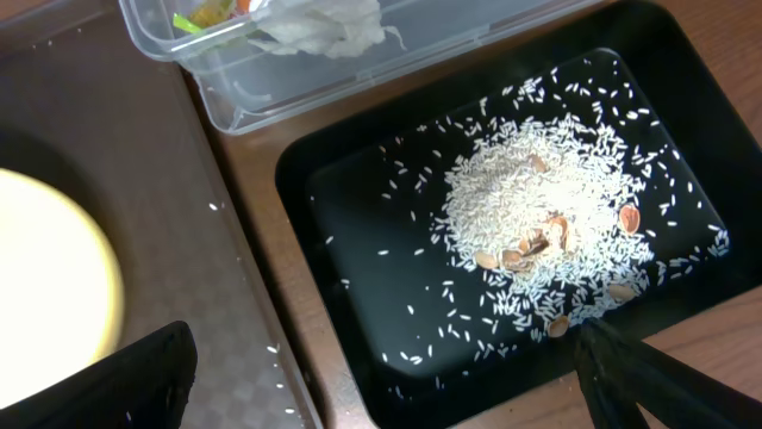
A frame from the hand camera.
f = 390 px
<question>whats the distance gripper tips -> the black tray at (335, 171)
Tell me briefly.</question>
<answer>I'd put it at 193 mm.</answer>
